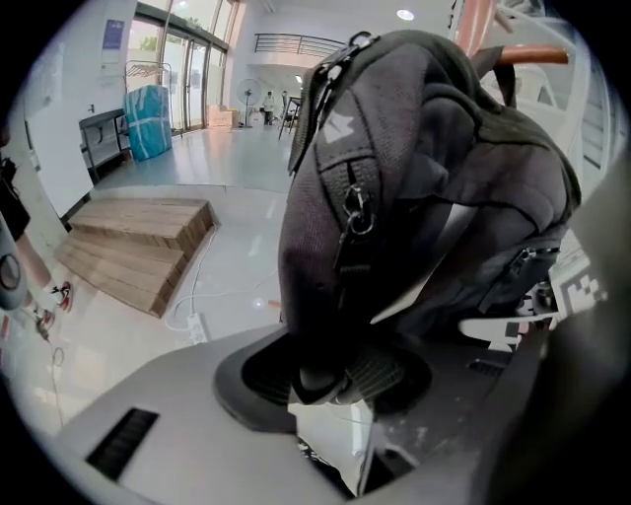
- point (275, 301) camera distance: 64.7 centimeters
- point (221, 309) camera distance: 55.9 centimeters
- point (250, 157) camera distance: 119.0 centimeters
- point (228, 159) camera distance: 108.8 centimeters
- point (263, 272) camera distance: 73.5 centimeters
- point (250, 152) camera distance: 131.2 centimeters
